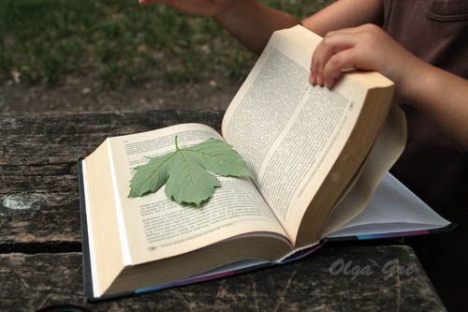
The distance from the camera to the surface at (15, 119) comes out to 72 cm.
The distance between the lens and the green leaf is 57 cm.
The vector from the green leaf at pixel (189, 171) to the open book at pixel (261, 209) has a length of 7 cm.
